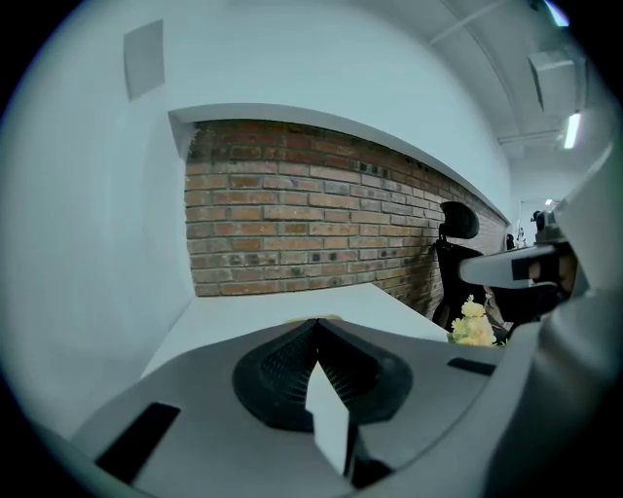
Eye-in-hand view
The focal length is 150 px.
### What is the distance between the camera and the spot at 209,258?
around 0.488 m

### What is the distance between the camera and the spot at 303,281?
around 0.613 m

### What is the distance between the camera and the spot at 356,275?
around 0.687 m

### What is the distance between the camera and the spot at 224,239?
around 0.495 m

### What is the distance between the camera and the spot at 336,200?
around 0.596 m

